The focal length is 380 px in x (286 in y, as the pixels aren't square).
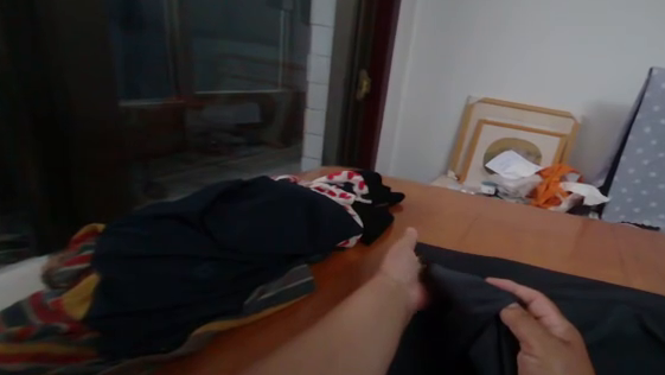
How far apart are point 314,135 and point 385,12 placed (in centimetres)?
68.1

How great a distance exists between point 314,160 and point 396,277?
138.6 cm

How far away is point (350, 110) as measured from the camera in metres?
1.503

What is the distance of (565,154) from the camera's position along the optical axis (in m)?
1.351

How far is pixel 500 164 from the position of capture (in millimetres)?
1426

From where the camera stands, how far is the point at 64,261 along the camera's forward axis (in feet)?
1.894

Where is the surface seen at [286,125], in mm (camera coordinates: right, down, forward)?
(-194, -386, 1994)

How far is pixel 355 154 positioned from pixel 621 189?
103.7 cm

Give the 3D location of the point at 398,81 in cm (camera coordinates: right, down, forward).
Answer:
(26.4, -60.7, 165.1)

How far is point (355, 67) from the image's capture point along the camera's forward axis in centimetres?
138.0

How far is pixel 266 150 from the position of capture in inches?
84.64

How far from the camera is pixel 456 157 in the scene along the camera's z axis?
1.643 m

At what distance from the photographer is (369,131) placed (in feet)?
4.985

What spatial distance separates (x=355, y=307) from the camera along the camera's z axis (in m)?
0.371

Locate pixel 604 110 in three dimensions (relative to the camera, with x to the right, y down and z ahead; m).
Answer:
(0.982, -0.388, 1.173)
